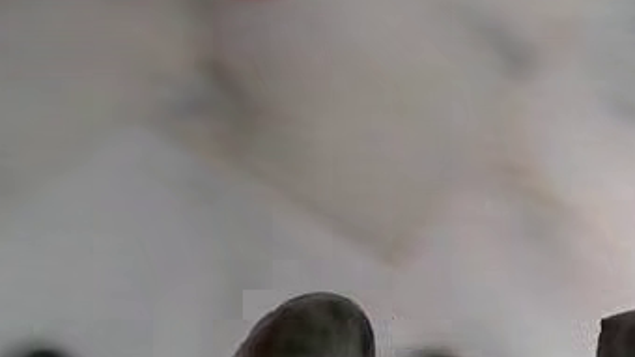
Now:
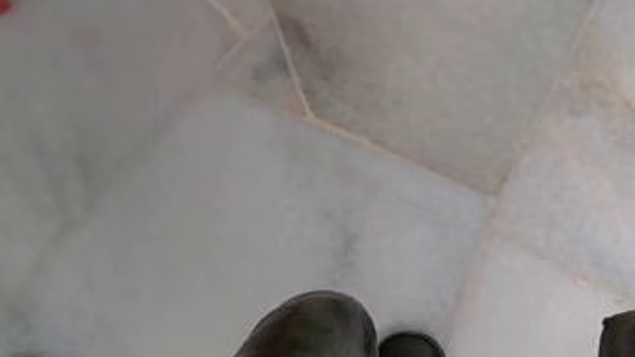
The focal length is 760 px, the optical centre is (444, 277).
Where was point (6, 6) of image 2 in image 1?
out of view
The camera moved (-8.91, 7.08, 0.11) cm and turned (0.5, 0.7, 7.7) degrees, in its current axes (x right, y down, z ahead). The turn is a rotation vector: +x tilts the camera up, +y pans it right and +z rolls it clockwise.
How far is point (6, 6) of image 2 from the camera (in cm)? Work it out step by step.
Same point in image 1: out of view, so can't triangulate
Estimated depth ~ 62.9 cm
